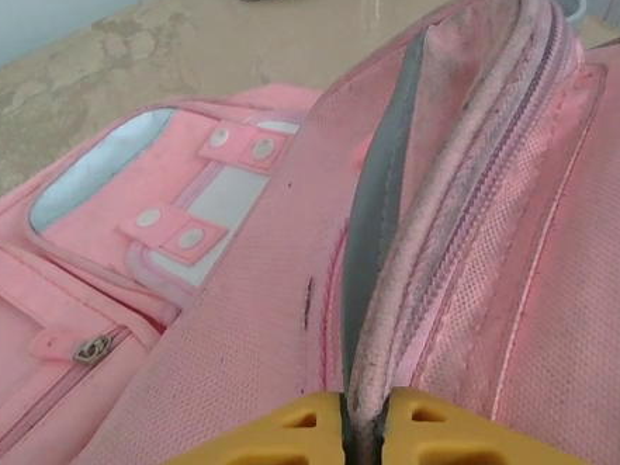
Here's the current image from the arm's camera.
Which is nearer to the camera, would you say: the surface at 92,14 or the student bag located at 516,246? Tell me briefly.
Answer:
Should be the student bag located at 516,246.
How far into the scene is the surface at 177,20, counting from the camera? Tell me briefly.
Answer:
The surface at 177,20 sits about 52.7 cm away.
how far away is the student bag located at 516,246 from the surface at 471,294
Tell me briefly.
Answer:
Straight line: 1.4 cm.
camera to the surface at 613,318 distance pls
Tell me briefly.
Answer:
Roughly 8.6 cm.
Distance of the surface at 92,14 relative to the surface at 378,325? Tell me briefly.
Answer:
Best guess: 59.8 cm.
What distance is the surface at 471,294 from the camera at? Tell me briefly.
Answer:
9.9 cm.
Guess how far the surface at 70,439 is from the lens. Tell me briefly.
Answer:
Somewhere near 22.3 cm.
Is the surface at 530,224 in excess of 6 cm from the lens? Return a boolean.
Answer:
True
